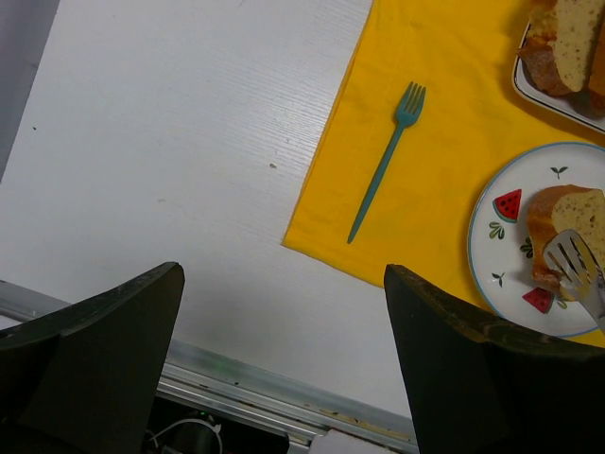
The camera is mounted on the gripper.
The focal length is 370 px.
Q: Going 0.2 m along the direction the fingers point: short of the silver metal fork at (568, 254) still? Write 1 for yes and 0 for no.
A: 0
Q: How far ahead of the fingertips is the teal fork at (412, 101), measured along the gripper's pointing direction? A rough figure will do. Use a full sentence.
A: The fingertips would come level with the teal fork at (412, 101) after a forward move of 0.26 m.
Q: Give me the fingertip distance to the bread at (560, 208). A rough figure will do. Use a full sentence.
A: The distance from the fingertips to the bread at (560, 208) is 0.33 m.
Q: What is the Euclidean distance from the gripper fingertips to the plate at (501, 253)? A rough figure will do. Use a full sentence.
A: The gap from the gripper tips to the plate at (501, 253) is around 0.33 m.
